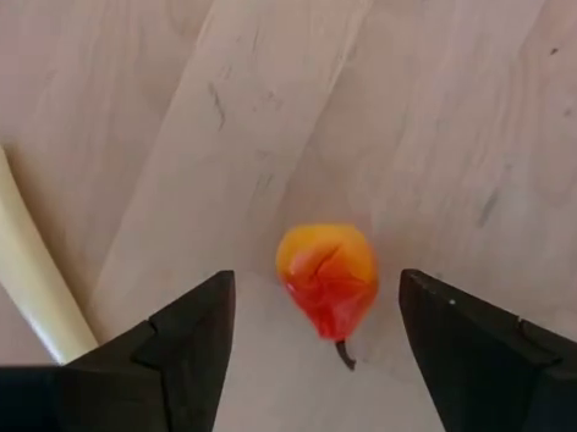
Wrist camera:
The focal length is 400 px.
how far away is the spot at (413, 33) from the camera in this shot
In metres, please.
0.126 m.

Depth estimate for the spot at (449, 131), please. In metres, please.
0.127 m.

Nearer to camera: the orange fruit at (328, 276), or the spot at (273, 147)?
The orange fruit at (328, 276).

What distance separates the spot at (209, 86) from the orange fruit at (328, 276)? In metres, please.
0.075 m.

